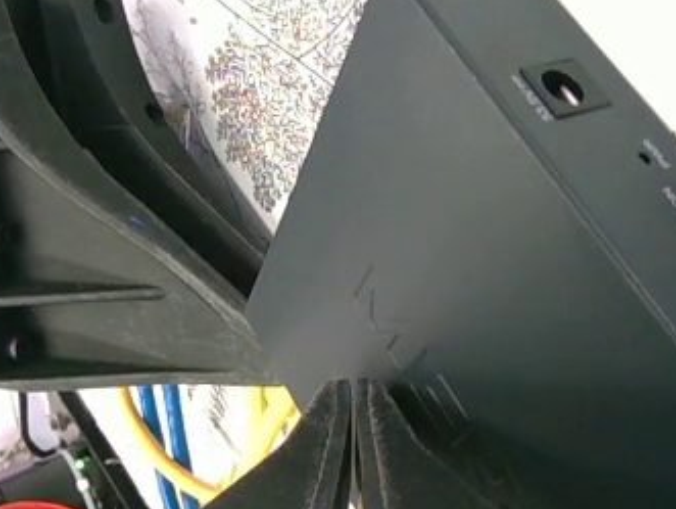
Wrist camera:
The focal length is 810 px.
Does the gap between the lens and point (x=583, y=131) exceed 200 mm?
No
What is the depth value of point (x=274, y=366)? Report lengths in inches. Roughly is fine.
7 in from the camera.
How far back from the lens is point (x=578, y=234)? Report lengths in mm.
Somewhere near 98 mm.
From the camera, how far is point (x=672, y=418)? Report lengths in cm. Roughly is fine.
Somewhere near 9 cm.
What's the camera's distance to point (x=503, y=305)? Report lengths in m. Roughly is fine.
About 0.11 m from the camera.
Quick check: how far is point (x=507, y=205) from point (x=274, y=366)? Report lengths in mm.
It comes to 88 mm.
